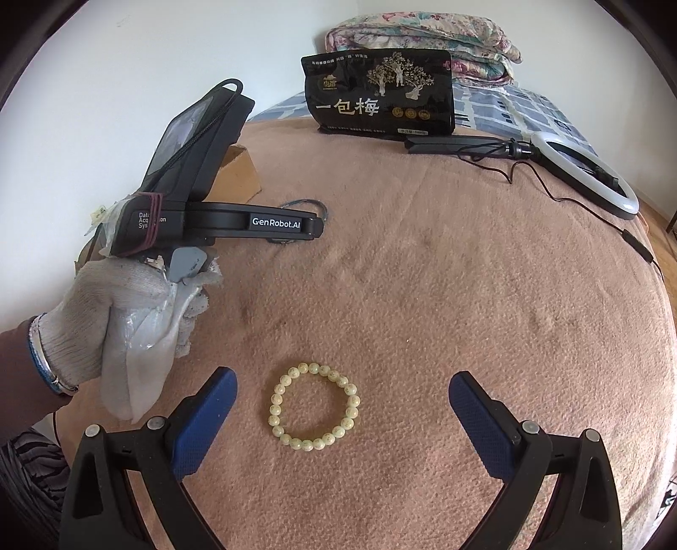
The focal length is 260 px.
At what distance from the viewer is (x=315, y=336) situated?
0.613ft

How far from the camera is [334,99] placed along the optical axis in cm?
32.8

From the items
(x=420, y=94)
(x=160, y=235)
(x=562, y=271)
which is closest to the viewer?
(x=160, y=235)

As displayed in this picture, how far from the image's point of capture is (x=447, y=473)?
0.398 feet

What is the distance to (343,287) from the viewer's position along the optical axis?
0.21 metres

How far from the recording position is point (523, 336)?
0.523 feet

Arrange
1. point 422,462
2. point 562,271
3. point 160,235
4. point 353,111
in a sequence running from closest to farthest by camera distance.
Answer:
point 160,235, point 422,462, point 562,271, point 353,111

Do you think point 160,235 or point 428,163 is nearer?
point 160,235

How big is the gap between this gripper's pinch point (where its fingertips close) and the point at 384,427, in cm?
5.5

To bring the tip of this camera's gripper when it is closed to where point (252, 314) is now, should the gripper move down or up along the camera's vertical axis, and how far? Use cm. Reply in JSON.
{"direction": "up", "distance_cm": 2.0}

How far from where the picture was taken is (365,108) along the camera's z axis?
0.32m

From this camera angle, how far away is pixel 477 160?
0.974 ft

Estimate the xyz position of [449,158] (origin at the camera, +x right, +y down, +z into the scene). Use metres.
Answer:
(0.152, -0.190, 0.305)

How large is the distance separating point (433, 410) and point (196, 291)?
0.17 metres

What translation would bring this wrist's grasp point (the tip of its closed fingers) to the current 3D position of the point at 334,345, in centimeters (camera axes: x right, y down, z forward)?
(-0.6, 0.0, 5.2)

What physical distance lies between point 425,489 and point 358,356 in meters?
0.10

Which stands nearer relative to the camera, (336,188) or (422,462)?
(422,462)

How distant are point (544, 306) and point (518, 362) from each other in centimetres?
6.1

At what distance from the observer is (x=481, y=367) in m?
0.15

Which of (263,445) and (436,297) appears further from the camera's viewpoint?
(436,297)

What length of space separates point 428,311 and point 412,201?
0.13 meters

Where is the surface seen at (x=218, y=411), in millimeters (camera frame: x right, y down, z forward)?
(-48, 46, 86)

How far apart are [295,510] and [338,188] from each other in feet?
1.01

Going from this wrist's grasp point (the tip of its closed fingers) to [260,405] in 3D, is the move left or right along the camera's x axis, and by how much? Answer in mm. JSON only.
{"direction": "left", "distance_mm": 57}

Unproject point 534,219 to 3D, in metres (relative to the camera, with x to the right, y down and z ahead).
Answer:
(0.218, -0.084, 0.225)

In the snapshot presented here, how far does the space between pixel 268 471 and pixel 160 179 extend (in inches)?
7.48

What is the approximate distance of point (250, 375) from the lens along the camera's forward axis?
0.18m
